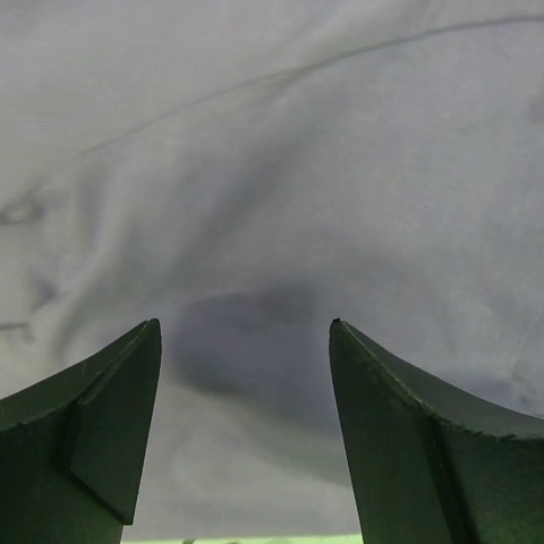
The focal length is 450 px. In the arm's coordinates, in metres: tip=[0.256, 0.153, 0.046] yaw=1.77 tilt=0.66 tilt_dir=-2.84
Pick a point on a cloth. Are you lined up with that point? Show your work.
Cloth: pixel (245, 172)
Where the gripper would land, going straight down: (251, 306)
Error right in the image ~ -0.002 m
Error up in the image ~ 0.052 m
Image right, in the arm's axes = (cos(yaw), sin(yaw)) = (cos(1.77), sin(1.77)) = (-0.198, 0.980)
Image up, in the arm's axes = (-sin(yaw), cos(yaw)) = (-0.980, -0.198)
Move = error right * image right + error up * image up = -0.002 * (-0.198, 0.980) + 0.052 * (-0.980, -0.198) = (-0.051, -0.012) m
New position = tip + move = (0.256, 0.153) + (-0.051, -0.012) = (0.205, 0.141) m
Distance to move = sqrt((-0.051)**2 + (-0.012)**2) = 0.052 m
Lined up (within 0.02 m)? 0.052 >= 0.02, so no
